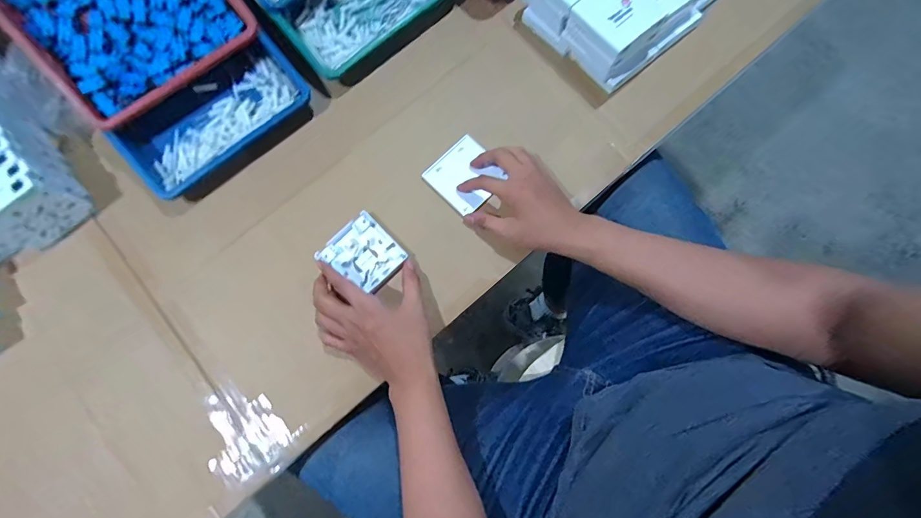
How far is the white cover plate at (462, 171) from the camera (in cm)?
56.0
